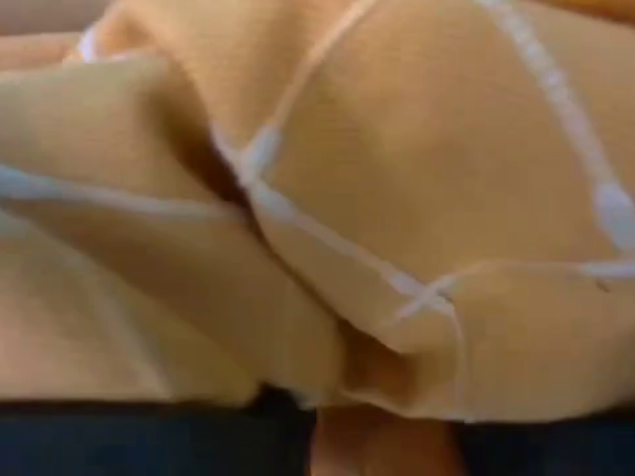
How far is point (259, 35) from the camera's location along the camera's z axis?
0.052m

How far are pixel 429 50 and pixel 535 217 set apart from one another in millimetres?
25

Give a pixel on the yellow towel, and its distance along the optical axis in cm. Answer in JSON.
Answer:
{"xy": [377, 198], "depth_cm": 5.6}

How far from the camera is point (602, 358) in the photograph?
0.176 feet

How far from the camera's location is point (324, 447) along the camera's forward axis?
7.9 centimetres

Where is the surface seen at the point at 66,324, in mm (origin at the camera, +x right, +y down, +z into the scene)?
(-30, 10, 52)

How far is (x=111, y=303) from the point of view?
0.175ft

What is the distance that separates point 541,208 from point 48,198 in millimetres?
61

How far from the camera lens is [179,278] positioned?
2.23 inches

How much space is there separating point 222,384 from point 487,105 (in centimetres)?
5.0

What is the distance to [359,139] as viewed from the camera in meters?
0.055

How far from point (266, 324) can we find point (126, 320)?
0.71 inches

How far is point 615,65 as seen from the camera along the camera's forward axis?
0.158ft

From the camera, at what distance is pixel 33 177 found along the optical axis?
52 millimetres

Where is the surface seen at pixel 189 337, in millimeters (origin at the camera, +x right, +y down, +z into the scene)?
(-17, 13, 57)
